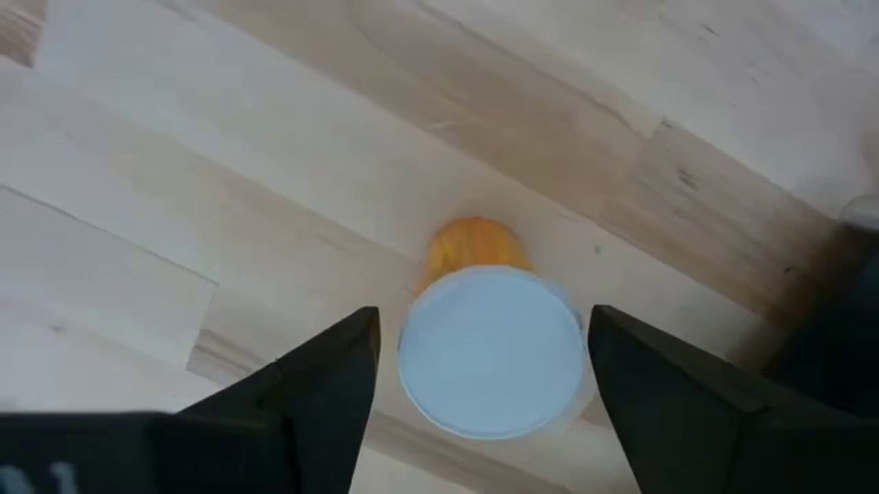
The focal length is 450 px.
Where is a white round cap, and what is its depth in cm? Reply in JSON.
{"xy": [492, 350], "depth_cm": 10.3}
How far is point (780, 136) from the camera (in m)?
0.150
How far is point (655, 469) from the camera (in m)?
0.078
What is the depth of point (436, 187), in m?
0.156
